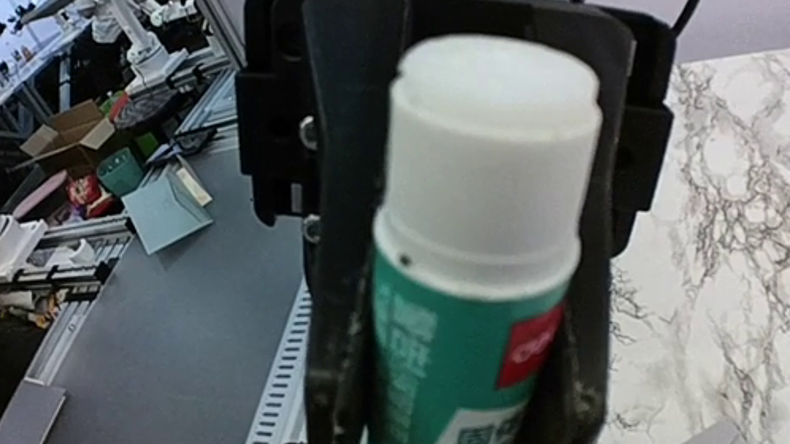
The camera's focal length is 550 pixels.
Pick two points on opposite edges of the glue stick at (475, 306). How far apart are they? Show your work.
Real size: about 1.8 cm
Endpoints: (375, 294), (561, 318)
Size in pixels = sqrt((561 - 375)^2 + (318 - 294)^2) = 188 px
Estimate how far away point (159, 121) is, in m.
1.674
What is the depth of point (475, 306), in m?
0.044
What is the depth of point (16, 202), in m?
2.654
